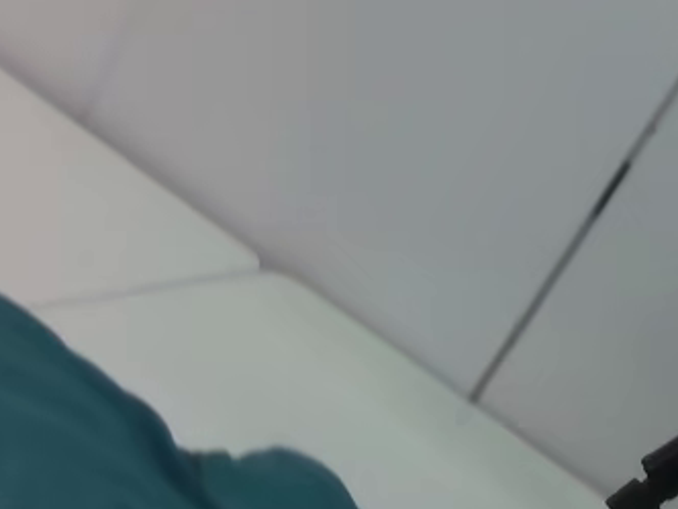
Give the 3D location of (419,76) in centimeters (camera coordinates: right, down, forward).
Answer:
(5.2, -11.5, 81.6)

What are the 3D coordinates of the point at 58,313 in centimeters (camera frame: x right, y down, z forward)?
(-14.2, 3.0, 63.6)

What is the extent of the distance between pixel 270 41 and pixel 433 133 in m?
0.134

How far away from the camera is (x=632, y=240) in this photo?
2.511 feet

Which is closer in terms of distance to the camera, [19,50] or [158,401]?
[158,401]

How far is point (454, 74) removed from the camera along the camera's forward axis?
806 millimetres

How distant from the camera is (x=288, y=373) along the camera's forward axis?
2.335ft

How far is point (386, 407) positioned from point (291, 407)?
88mm

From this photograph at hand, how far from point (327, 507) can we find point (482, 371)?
277 millimetres

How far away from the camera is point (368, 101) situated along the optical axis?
83.3 cm

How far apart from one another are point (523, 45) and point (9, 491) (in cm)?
45.7

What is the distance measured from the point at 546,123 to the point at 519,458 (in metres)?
0.211

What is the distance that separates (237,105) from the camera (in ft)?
2.874

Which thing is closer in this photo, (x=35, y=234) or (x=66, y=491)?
(x=66, y=491)

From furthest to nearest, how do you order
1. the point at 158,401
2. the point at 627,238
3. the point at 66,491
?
the point at 627,238 → the point at 158,401 → the point at 66,491

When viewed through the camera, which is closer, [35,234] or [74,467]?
[74,467]

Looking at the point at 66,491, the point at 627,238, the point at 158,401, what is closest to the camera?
the point at 66,491

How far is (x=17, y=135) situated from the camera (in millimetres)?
841

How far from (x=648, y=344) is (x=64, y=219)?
0.364m

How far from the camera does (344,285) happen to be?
852 mm

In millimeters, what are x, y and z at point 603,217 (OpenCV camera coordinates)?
(164, -23, 772)

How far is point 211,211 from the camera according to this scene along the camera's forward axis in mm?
894

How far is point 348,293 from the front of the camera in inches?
33.55
